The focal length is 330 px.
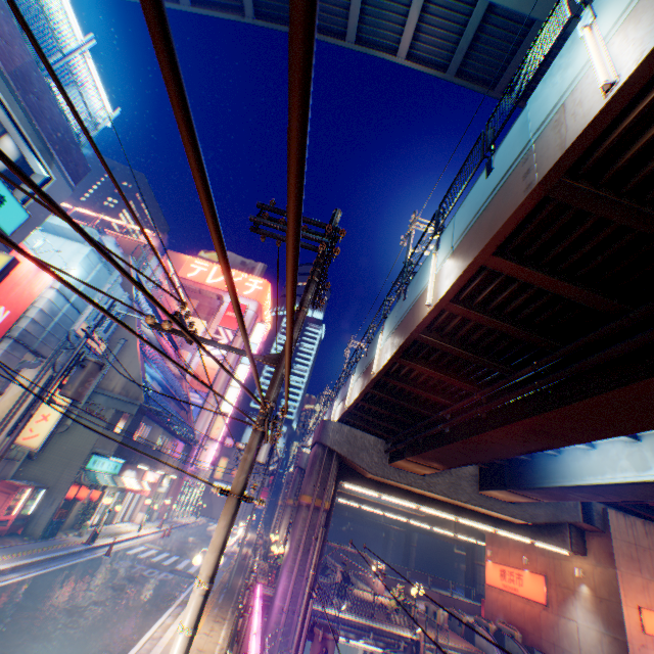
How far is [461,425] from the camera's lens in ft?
39.4

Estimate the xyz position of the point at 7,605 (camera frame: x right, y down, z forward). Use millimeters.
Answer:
(-9270, 8083, 9492)

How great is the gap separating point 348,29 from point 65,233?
17.1m

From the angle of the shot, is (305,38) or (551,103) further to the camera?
(551,103)

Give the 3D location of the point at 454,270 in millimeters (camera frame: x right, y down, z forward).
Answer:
(2932, -1307, 7535)

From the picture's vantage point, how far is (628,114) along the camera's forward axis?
4352 mm

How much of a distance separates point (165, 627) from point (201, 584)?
1077 cm

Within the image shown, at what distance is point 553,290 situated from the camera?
6.64 m

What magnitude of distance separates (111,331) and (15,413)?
20.4 feet

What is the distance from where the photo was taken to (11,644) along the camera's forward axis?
786cm

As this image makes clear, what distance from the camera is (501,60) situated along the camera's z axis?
15844 millimetres

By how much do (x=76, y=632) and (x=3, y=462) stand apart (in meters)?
9.47

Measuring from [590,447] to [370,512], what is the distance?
150 feet

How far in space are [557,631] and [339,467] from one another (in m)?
16.5

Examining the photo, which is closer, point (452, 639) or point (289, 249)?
point (289, 249)

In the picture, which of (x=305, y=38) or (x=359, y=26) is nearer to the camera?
(x=305, y=38)

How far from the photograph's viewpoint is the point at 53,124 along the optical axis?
1020 cm

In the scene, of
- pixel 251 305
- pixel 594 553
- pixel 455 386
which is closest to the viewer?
pixel 455 386

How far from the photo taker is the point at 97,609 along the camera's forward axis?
10.9 meters

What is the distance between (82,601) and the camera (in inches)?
439

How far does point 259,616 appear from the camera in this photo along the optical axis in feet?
43.6

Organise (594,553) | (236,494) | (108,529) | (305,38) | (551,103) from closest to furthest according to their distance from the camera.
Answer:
(305,38)
(236,494)
(551,103)
(594,553)
(108,529)

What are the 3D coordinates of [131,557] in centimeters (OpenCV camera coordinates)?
(-1079, 1271, 1803)
